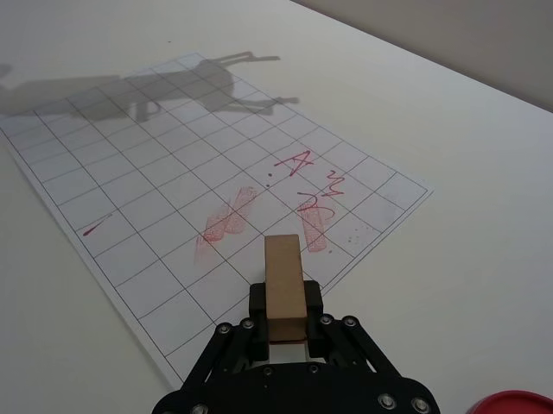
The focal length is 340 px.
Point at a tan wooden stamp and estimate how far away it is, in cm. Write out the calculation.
Position in the image: (284, 280)
Opposite edges: (282, 234), (287, 339)
Size in pixels = sqrt((287 - 282)^2 + (339 - 234)^2) = 105 px
Physical size: about 5.2 cm
Depth = focal length * physical size / size in pixels = 340 * 5.2 / 105 = 16.8 cm
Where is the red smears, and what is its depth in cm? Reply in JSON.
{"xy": [226, 217], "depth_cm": 23.6}
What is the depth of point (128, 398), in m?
0.166
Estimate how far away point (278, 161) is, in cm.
26.9
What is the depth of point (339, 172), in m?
0.262
